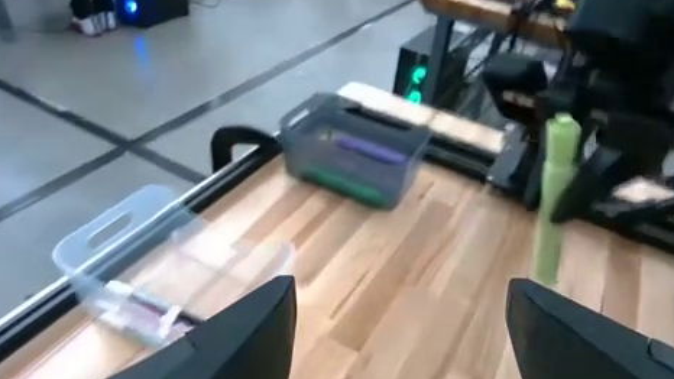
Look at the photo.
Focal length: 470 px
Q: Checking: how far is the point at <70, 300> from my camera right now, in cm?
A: 48.6 centimetres
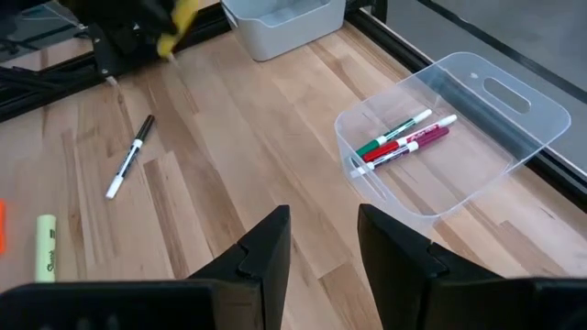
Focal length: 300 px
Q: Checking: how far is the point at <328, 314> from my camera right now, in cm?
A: 28.2 centimetres
